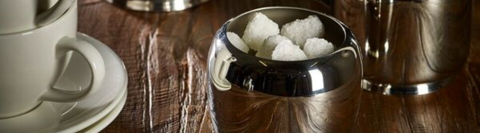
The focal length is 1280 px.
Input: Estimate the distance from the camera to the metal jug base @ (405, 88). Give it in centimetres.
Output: 84.2 centimetres
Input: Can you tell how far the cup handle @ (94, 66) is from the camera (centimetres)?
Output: 76.8 centimetres
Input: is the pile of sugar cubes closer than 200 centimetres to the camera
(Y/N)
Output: Y
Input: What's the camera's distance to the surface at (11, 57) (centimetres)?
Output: 75.1 centimetres
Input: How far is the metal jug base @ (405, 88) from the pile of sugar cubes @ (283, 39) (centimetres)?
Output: 12.5 centimetres
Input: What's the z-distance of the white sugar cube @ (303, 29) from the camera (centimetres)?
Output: 76.7 centimetres
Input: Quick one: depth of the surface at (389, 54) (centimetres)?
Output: 83.0 centimetres
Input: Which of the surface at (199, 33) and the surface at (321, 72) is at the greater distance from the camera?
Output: the surface at (199, 33)
